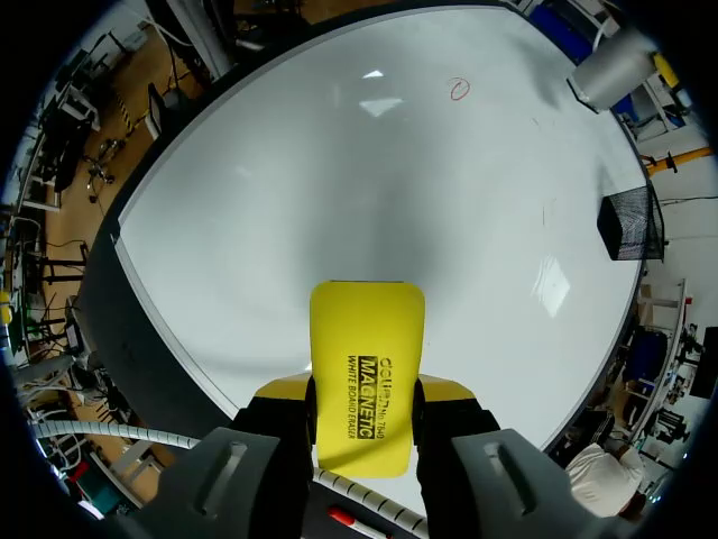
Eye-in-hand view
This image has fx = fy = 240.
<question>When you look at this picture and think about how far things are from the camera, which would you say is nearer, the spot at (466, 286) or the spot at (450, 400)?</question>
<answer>spot at (450, 400)</answer>
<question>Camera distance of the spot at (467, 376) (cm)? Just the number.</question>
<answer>17.7</answer>
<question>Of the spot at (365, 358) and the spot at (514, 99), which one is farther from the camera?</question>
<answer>spot at (514, 99)</answer>
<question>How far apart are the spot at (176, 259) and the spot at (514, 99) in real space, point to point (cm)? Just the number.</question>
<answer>39.4</answer>
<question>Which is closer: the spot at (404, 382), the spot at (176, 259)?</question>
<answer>spot at (404, 382)</answer>
